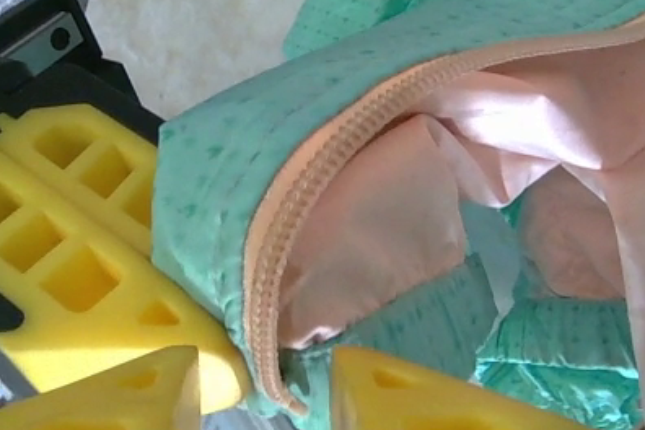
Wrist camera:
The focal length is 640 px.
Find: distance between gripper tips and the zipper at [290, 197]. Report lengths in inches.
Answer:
1.1 inches away.
